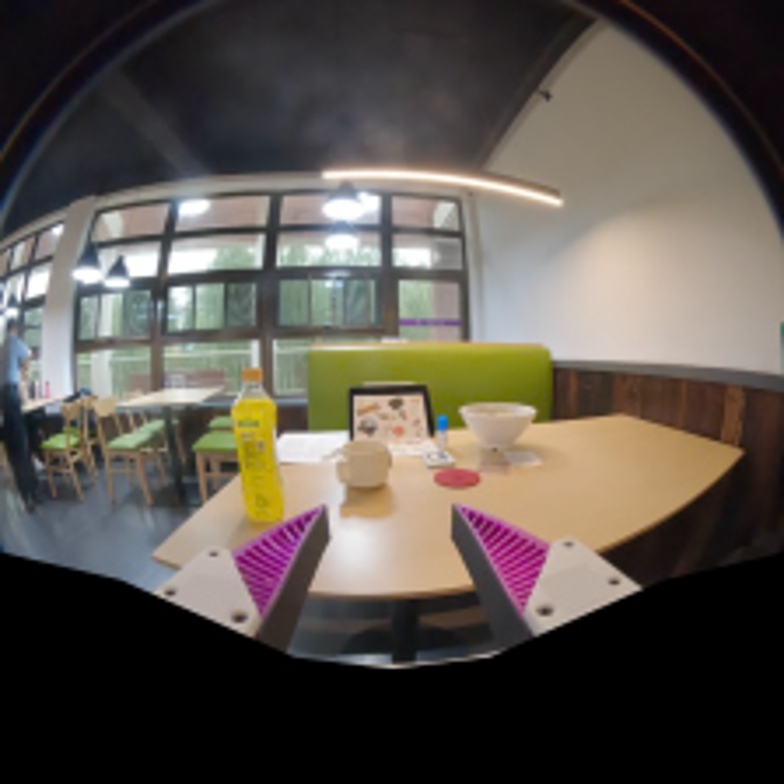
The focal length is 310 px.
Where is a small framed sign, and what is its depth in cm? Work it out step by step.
Location: (393, 411)
Opposite edges: (351, 414), (432, 414)
Apparent size = 432 - 351 = 81 px
Actual size ≈ 24.4 cm
Depth = focal length · actual size / apparent size = 310 · 24.4 / 81 = 93.4 cm
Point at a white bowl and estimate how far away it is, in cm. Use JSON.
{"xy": [498, 428], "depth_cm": 69.1}
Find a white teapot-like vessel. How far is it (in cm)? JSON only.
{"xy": [365, 460], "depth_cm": 51.1}
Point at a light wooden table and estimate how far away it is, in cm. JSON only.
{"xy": [561, 481], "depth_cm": 50.2}
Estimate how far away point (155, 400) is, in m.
1.652
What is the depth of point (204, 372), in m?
2.946
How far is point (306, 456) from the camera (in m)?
0.712
